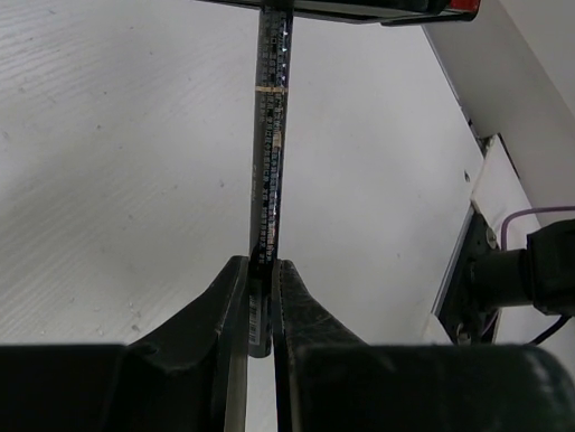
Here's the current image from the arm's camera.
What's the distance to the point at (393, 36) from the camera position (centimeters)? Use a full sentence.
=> The range from the camera to the point at (393, 36) is 51.5 cm.
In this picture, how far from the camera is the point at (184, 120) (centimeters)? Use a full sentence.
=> The image puts the point at (184, 120) at a depth of 27.1 cm.
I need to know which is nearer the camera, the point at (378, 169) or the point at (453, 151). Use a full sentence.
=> Between the point at (378, 169) and the point at (453, 151), the one closer to the camera is the point at (378, 169).
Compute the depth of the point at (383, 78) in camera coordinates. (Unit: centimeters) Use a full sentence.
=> Judging by eye, the point at (383, 78) is 47.3 cm from the camera.
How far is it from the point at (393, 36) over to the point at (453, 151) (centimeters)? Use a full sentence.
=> A straight line from the point at (393, 36) to the point at (453, 151) would be 16.6 cm long.
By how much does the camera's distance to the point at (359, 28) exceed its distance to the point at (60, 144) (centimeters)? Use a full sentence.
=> The depth of the point at (359, 28) exceeds that of the point at (60, 144) by 24.6 cm.
